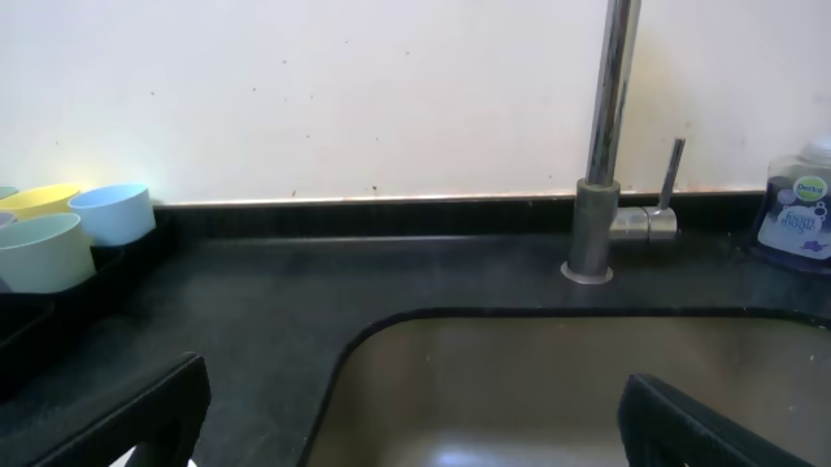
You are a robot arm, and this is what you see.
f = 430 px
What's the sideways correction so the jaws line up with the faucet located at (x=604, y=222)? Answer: 17.0 centimeters to the right.
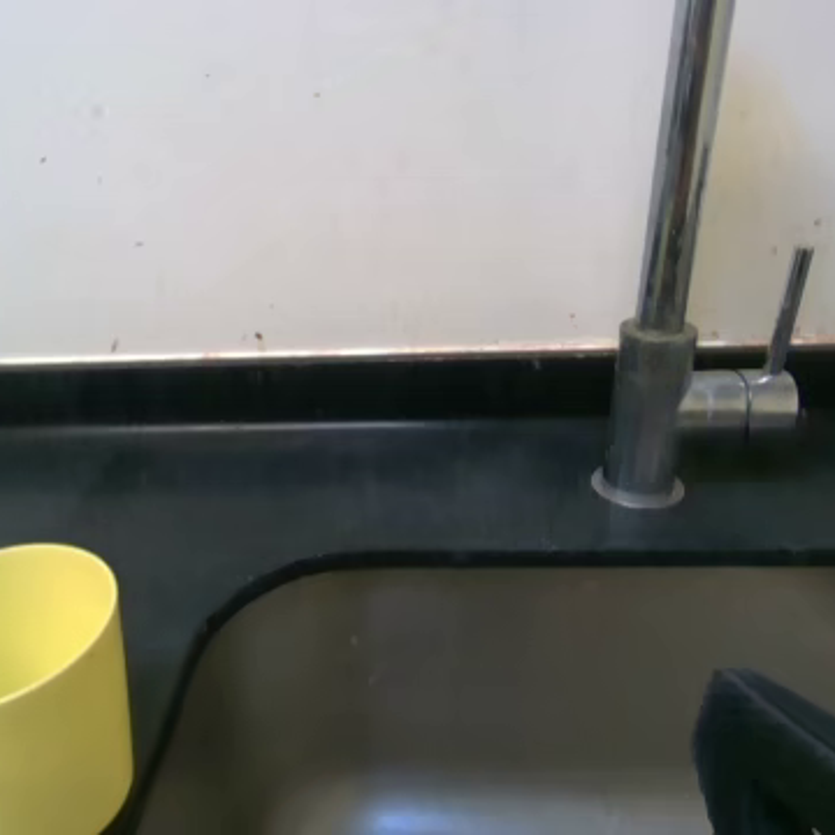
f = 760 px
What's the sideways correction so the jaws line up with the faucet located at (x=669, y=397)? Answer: 17.0 centimeters to the right.
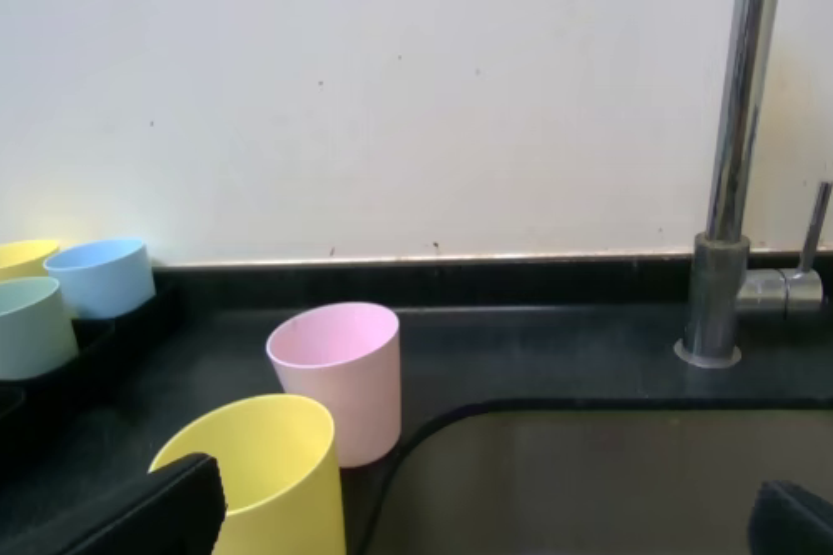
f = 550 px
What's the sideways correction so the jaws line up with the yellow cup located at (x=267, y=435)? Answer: 11.1 centimeters to the left.
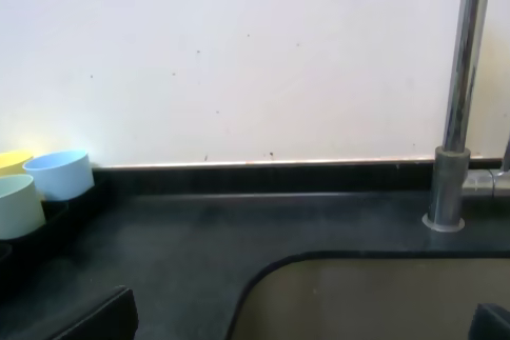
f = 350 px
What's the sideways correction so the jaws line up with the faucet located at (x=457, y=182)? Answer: 17.1 centimeters to the right.
